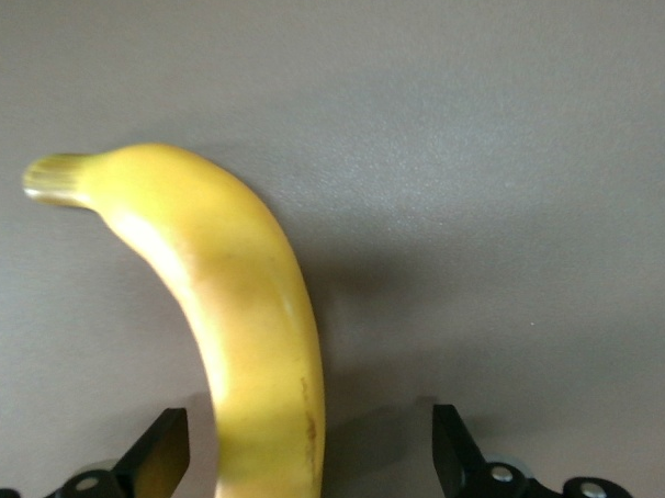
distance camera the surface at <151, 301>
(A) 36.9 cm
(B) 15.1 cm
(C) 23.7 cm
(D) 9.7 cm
(B) 15.1 cm
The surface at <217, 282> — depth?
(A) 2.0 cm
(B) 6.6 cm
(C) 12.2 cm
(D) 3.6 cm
(C) 12.2 cm
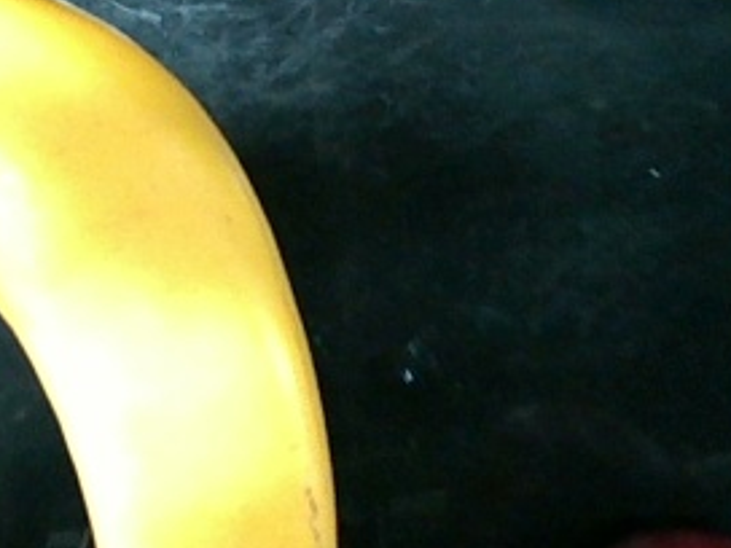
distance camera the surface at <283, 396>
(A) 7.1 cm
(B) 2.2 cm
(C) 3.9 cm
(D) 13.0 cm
(D) 13.0 cm
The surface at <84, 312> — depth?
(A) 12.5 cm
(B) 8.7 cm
(A) 12.5 cm
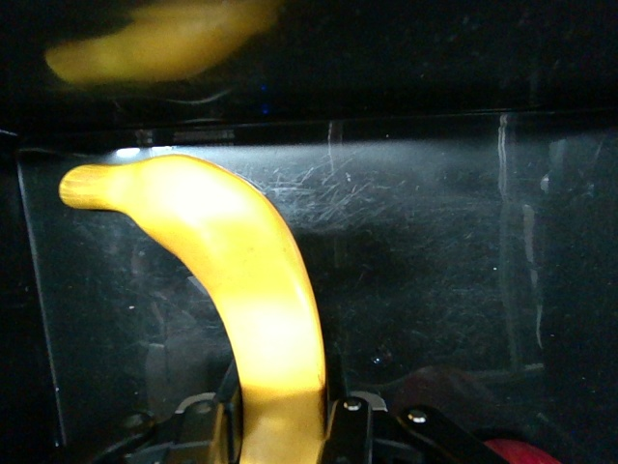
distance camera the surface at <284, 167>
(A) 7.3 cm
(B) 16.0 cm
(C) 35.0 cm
(B) 16.0 cm
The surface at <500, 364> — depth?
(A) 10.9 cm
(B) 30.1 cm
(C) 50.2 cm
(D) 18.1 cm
(D) 18.1 cm
